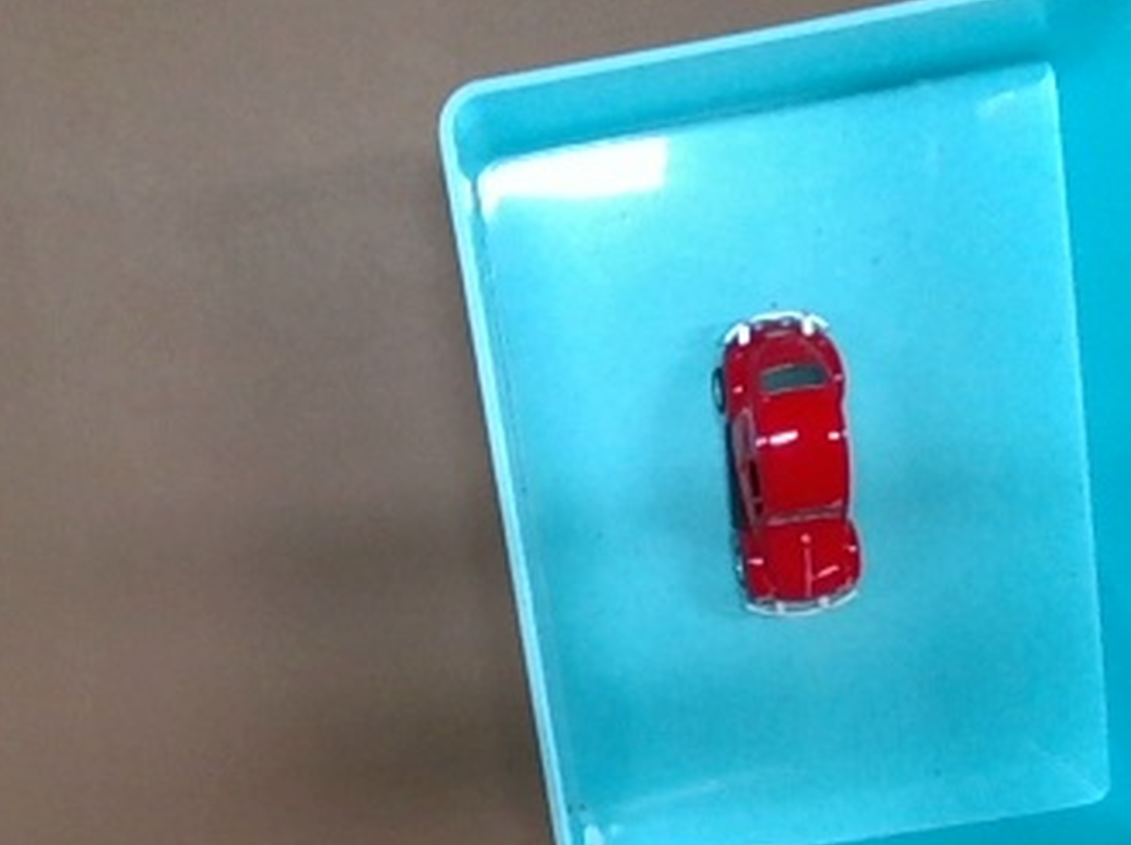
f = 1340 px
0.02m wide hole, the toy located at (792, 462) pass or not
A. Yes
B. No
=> B
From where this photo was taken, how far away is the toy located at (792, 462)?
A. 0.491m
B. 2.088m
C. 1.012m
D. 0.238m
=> A
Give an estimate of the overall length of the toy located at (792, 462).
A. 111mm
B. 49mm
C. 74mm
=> A
